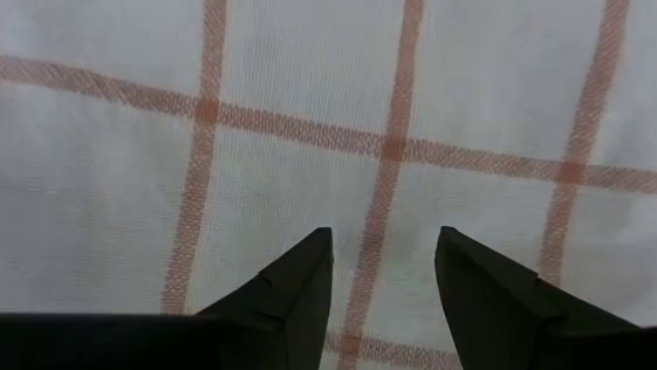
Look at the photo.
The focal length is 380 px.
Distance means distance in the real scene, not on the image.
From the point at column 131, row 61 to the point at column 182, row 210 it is 5.3cm.
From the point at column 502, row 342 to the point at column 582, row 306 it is 1.5cm.
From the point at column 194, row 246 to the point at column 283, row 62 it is 7.0cm.
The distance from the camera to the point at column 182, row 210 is 13.0cm.
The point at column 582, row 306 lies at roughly 6.2cm from the camera.
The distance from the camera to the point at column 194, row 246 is 13.1cm.
